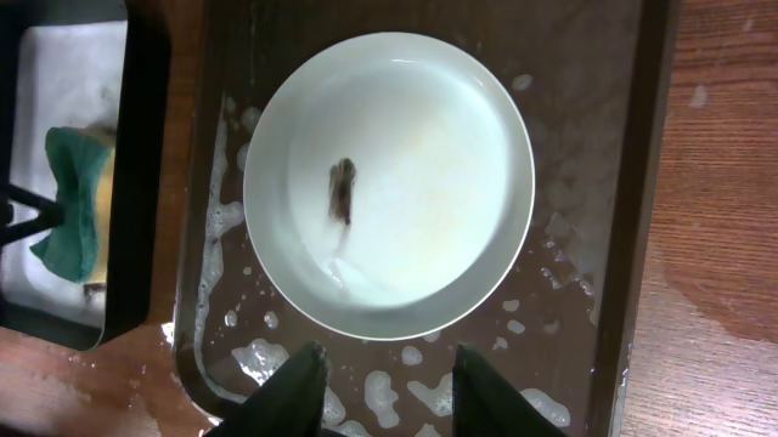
1. gripper-frame offset to the tray at pixel (576, 55)?
Move 109 millimetres to the right, 62 millimetres up and 174 millimetres forward.
2. Lateral shift needed to align the end effector with the green sponge at pixel (79, 152)?
Estimate: 252 millimetres to the left.
3. Compute the depth of the green sponge at pixel (79, 152) in camera coordinates.
Roughly 319 millimetres.
